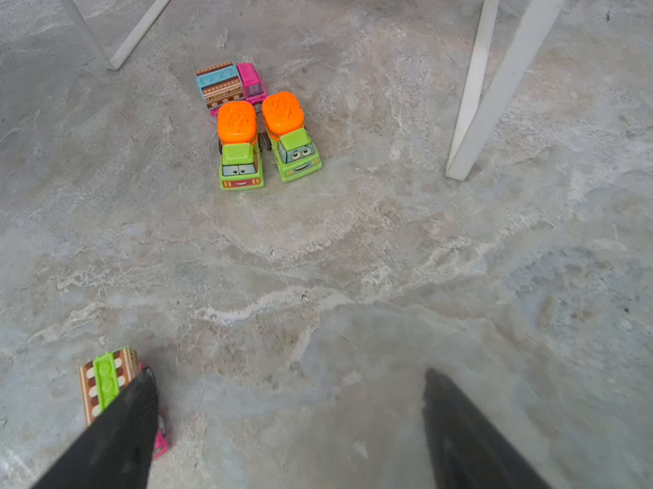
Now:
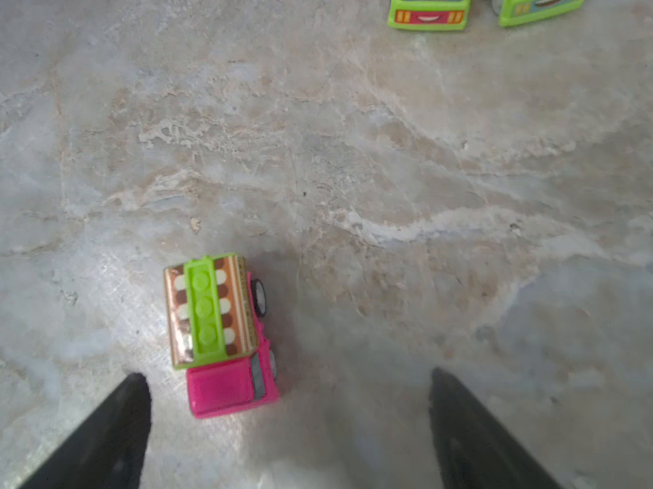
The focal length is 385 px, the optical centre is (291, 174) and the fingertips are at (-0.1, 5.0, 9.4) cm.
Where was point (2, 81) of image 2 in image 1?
out of view
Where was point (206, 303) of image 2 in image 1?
[109, 382]
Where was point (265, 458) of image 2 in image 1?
out of view
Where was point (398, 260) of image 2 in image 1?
[240, 332]
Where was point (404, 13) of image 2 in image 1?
[227, 182]
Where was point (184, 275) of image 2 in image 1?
[93, 367]
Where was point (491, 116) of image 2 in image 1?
[285, 233]
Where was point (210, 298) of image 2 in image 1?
[112, 378]
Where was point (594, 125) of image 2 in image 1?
[338, 229]
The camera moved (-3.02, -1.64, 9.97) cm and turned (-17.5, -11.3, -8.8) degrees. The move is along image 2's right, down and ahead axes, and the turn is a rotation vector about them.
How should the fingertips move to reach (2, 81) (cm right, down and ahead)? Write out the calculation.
Same point in image 1: out of view, so can't triangulate
Depth: about 19.4 cm
Right of the camera: about -14.5 cm
Down from the camera: about -4.5 cm
From the fingertips = (right, down, depth) - fingertips = (-14.5, -4.5, 19.4) - (-0.1, 5.0, 9.4) = (-14.4, -9.5, 10.0) cm
Between the fingers? no
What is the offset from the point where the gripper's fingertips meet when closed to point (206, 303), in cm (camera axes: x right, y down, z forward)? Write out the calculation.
Same point in image 1: (109, 382)
Lens distortion: small, but non-square pixels can throw off triangulation
Depth: about 11.9 cm
Right of the camera: about -2.6 cm
Down from the camera: about 3.7 cm
From the fingertips = (right, down, depth) - fingertips = (-2.6, 3.7, 11.9) - (-0.1, 5.0, 9.4) = (-2.5, -1.3, 2.5) cm
Between the fingers? no
